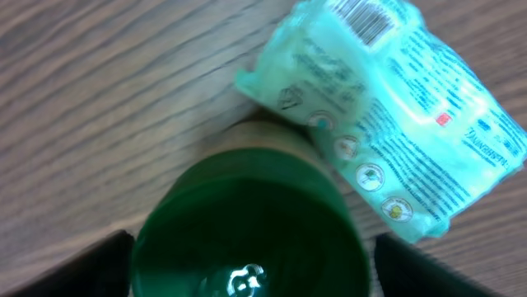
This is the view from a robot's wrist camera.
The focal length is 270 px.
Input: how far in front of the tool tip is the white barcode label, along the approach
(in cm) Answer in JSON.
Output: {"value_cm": 5.1}
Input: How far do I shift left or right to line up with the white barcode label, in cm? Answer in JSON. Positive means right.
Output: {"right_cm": 4.4}
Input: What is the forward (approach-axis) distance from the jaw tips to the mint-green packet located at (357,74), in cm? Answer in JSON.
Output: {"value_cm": 4.3}
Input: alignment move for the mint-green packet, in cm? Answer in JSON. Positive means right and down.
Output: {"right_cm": 4.1, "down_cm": -5.2}
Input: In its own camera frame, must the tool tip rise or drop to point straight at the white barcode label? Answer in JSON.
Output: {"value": "up"}
